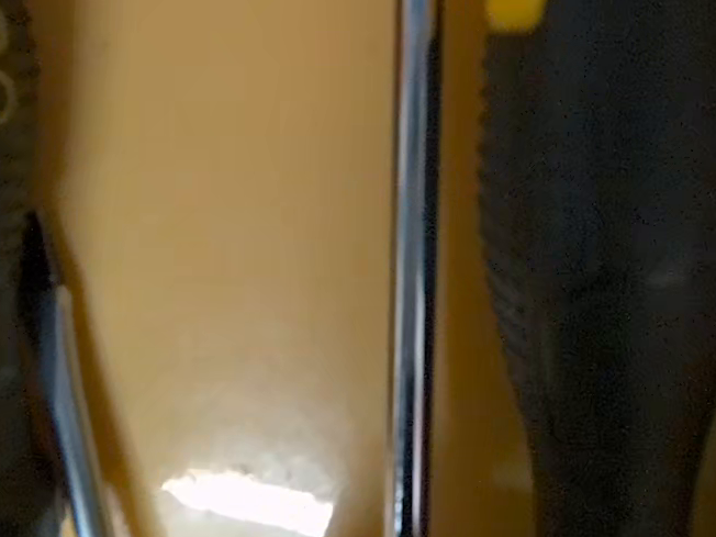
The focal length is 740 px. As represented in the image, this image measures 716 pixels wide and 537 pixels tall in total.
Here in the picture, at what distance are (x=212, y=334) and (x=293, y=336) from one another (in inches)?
0.42

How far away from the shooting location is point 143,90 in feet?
0.293

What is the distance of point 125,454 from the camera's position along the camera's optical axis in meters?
0.102

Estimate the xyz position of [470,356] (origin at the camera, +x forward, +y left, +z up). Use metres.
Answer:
(0.090, -0.014, -0.010)

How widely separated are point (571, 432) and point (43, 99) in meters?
0.071

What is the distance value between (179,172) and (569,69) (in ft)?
0.162

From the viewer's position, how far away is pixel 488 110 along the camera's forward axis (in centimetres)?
6.9

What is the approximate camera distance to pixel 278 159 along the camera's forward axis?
8.9 cm

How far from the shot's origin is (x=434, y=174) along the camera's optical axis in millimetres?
81

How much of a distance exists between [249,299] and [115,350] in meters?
0.020

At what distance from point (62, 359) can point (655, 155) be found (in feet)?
0.238

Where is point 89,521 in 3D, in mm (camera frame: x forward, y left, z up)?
(97, 35, -31)

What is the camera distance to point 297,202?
0.090m

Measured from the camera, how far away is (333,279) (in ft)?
0.298

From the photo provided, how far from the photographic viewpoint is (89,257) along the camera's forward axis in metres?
0.096

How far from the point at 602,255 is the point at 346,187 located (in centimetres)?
3.4

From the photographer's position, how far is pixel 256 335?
9.4 centimetres

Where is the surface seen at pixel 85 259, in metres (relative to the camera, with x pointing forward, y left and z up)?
(0.096, 0.035, 0.001)
